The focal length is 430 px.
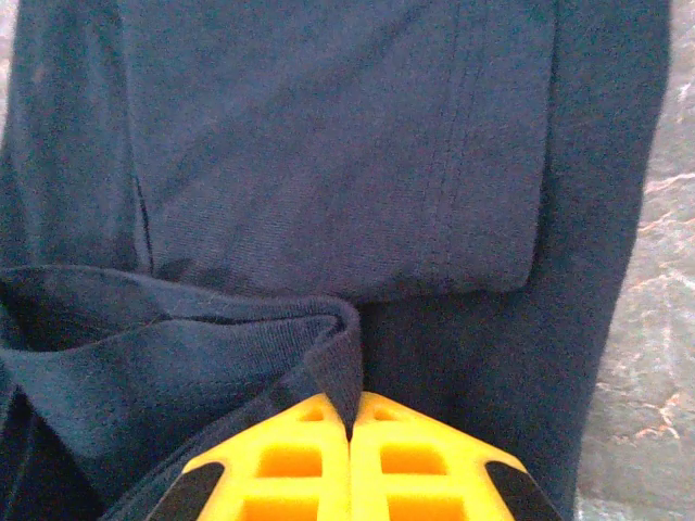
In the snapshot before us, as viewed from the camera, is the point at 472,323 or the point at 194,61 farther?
the point at 194,61

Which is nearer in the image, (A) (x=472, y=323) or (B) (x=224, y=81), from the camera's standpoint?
(A) (x=472, y=323)

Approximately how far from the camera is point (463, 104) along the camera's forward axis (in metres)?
0.107

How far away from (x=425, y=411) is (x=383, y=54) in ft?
0.310

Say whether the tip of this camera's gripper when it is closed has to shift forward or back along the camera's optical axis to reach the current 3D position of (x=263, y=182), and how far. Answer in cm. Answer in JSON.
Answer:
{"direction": "forward", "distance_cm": 2.6}

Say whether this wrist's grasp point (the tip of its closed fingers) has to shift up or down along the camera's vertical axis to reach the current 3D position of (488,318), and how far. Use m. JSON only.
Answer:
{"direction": "up", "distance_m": 0.020}

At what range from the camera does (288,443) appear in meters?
0.071

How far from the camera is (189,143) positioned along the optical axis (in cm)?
12.6

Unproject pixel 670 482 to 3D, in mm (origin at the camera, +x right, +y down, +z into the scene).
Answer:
(72, 51, 95)

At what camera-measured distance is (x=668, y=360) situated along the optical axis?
96mm

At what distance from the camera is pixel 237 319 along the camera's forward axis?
0.353 ft

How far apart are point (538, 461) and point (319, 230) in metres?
0.077

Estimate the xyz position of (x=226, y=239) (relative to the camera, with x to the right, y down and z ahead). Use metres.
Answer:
(-0.035, -0.005, 0.120)

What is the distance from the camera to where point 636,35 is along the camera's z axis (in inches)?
3.93

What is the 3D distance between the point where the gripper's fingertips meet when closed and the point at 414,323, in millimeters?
29

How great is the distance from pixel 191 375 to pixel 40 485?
0.059 metres

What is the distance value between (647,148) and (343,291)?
7.9 cm

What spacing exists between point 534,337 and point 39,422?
5.34 inches

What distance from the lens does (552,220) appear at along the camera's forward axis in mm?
104

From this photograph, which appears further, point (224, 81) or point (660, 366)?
point (224, 81)

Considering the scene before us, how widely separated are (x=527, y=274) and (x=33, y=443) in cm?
14.1

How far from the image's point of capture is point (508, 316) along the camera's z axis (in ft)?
0.344

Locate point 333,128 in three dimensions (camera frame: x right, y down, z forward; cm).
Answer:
(-0.5, -3.5, 11.6)

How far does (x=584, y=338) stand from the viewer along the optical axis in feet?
0.323

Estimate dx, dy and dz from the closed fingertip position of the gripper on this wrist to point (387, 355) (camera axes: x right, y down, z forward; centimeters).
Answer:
(0.9, -0.9, 1.8)
